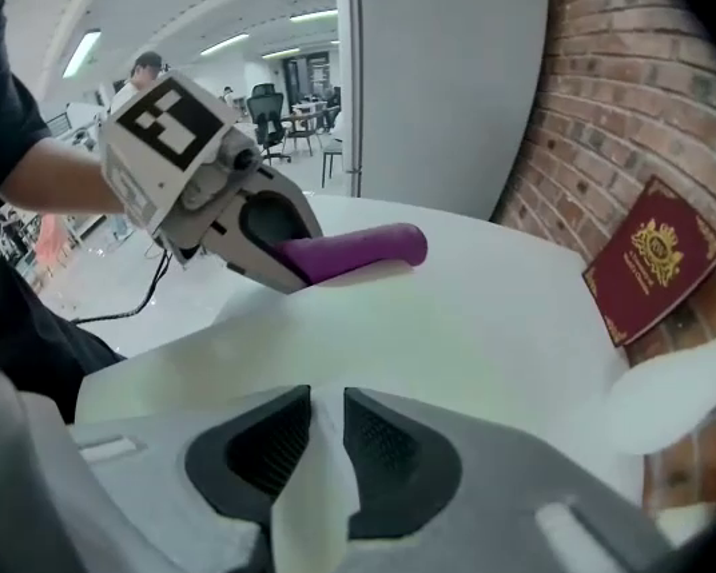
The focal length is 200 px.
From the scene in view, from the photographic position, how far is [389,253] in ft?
0.58

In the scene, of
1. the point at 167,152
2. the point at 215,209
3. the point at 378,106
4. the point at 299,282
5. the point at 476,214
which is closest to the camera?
the point at 167,152

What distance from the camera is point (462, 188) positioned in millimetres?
626

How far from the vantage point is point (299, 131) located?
2.96 m

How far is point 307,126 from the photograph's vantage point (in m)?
2.97

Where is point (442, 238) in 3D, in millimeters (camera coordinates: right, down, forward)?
(137, -76, 314)

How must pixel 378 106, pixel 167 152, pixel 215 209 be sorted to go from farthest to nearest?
pixel 378 106
pixel 215 209
pixel 167 152

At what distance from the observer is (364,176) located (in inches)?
26.04

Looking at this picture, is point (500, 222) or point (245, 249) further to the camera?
point (500, 222)

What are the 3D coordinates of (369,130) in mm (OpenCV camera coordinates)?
(49, -483, 539)

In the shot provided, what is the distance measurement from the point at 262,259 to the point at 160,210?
0.257ft

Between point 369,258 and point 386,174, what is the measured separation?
1.960 feet

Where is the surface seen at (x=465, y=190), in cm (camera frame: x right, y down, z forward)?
(37.5, -32.5, 62.9)

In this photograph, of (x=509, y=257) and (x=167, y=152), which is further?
(x=509, y=257)

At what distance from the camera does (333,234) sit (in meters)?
0.31

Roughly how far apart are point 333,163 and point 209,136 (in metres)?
2.92

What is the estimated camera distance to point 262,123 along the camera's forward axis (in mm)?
2120

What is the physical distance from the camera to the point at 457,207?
681 millimetres

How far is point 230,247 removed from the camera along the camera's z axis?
0.12 m

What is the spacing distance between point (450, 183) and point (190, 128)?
2.400 ft

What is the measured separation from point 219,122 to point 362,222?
10.37 inches

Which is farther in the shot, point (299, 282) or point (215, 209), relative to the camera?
point (299, 282)

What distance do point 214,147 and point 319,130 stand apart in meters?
4.77
